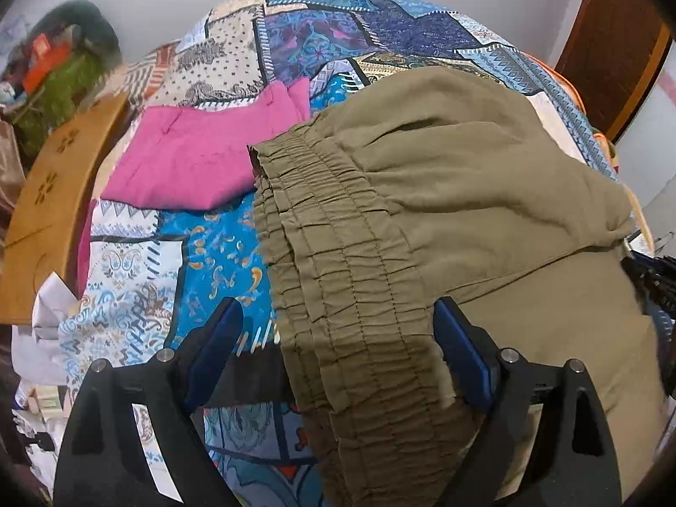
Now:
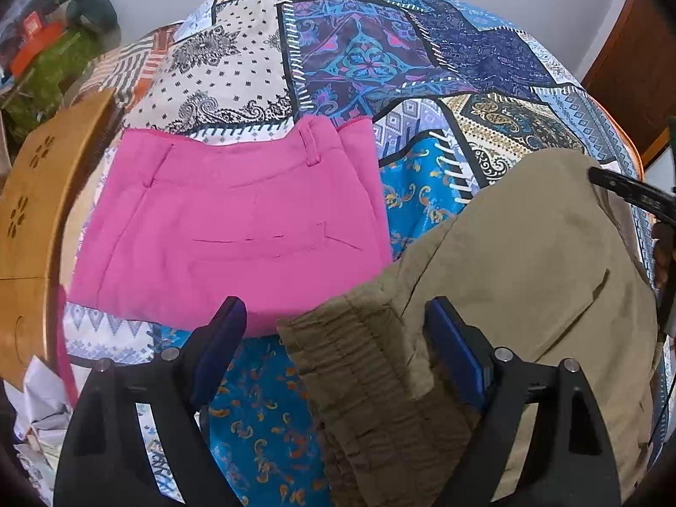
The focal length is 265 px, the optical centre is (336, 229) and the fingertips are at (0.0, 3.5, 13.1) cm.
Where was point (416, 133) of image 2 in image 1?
[331, 76]
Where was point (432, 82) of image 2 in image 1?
[358, 54]
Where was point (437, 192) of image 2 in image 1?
[338, 98]
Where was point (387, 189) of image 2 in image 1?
[314, 110]
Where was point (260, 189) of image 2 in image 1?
[238, 125]
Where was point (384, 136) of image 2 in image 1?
[315, 85]
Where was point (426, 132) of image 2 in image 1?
[337, 74]
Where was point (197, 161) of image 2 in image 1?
[198, 119]
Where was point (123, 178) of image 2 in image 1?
[147, 131]
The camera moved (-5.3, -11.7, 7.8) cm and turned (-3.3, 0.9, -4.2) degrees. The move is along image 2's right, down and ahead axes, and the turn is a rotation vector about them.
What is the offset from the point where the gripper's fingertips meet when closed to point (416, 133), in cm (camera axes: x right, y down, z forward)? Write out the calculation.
Match in image 1: (331, 76)
Lens distortion: too large to triangulate
Depth by eye ~ 17.2 cm
Right of the camera ~ 5.6 cm
Down from the camera ~ -6.8 cm
From the fingertips = (right, down, depth) - fingertips = (5.6, -6.8, 17.2) - (0.0, 3.5, 13.1) = (5.6, -10.3, 4.1) cm
Is that point where the fingertips would close? no
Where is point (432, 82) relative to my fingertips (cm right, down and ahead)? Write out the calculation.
Match in image 1: (358, 54)
Lens distortion: too large to triangulate
Depth by eye ~ 21.8 cm
Right of the camera ~ 9.4 cm
Down from the camera ~ -14.4 cm
From the fingertips = (right, down, depth) - fingertips = (9.4, -14.4, 21.8) - (0.0, 3.5, 13.1) = (9.4, -17.9, 8.7) cm
Is that point where the fingertips would close? no
